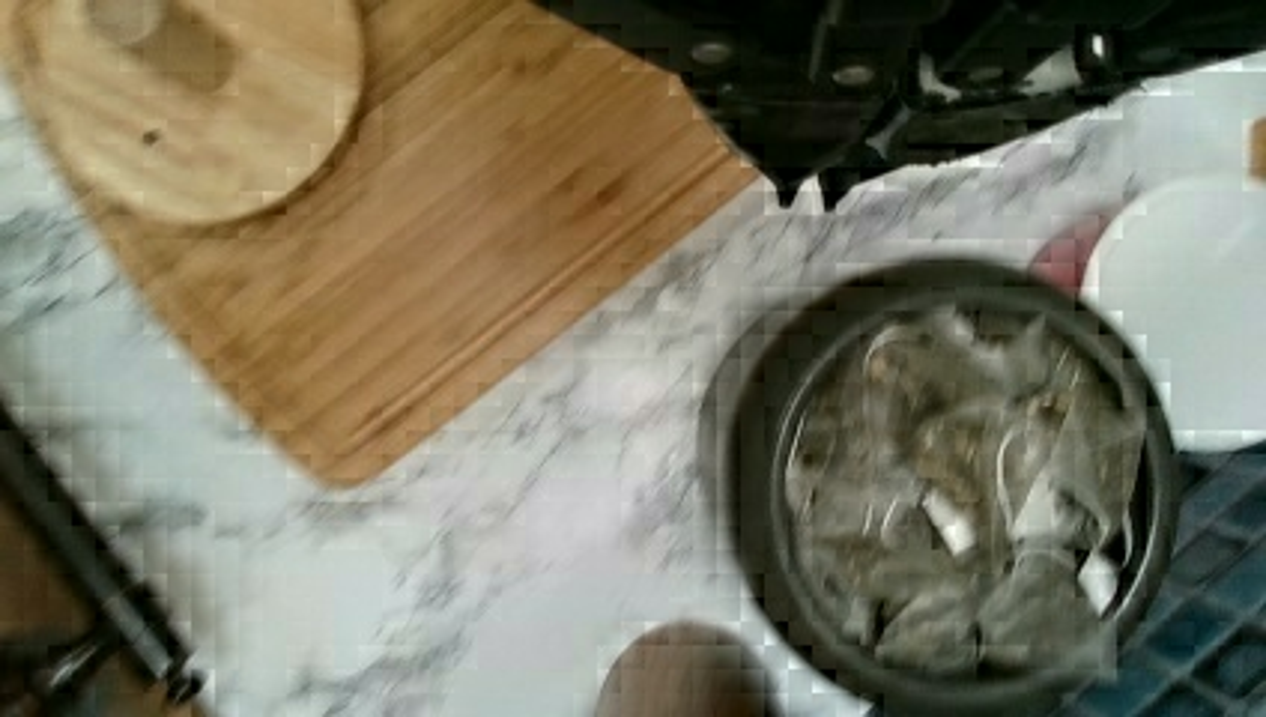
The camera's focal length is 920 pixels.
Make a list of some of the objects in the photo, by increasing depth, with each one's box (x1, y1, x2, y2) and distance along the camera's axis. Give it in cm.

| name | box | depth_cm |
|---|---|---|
| tea bag | [979, 547, 1108, 669] | 30.2 |
| tea bag | [1042, 350, 1147, 547] | 30.2 |
| tea bag | [875, 583, 979, 675] | 31.0 |
| tea bag | [863, 311, 1054, 406] | 31.3 |
| dark round bowl | [720, 260, 1179, 717] | 31.7 |
| tea bag | [788, 361, 935, 547] | 31.7 |
| blue tiled mat | [1060, 448, 1266, 717] | 35.1 |
| white round lid | [1081, 176, 1266, 451] | 37.8 |
| brown round object | [597, 621, 776, 717] | 39.4 |
| round wooden lid | [24, 0, 364, 224] | 40.7 |
| red object | [1030, 209, 1117, 296] | 43.0 |
| wooden cutting board | [69, 0, 755, 484] | 43.5 |

